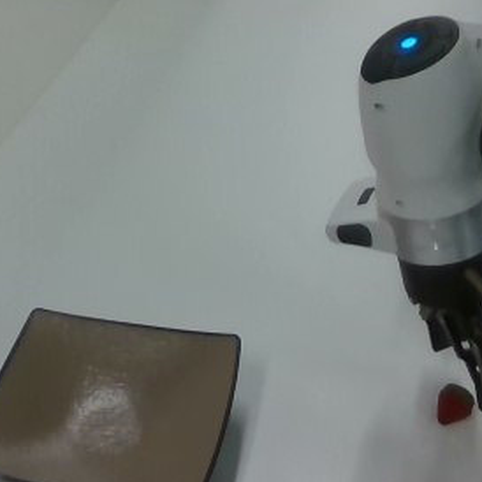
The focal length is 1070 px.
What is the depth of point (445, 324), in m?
0.90
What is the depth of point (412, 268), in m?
0.87
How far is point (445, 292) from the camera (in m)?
0.86
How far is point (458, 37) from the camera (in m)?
0.76
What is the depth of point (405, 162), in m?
0.79
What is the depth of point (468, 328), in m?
0.88
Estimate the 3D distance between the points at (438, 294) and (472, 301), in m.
0.03
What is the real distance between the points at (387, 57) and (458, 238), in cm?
15.5
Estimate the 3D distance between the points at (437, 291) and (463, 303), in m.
0.03
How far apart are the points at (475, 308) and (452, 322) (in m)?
0.03
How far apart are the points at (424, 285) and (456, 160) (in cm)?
13.1
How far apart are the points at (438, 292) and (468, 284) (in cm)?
2.4
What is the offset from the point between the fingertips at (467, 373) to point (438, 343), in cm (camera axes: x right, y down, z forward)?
-1.6, -2.4, 3.0
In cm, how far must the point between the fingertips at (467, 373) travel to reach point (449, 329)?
9.1
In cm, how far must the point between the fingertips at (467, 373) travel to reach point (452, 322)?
9.2
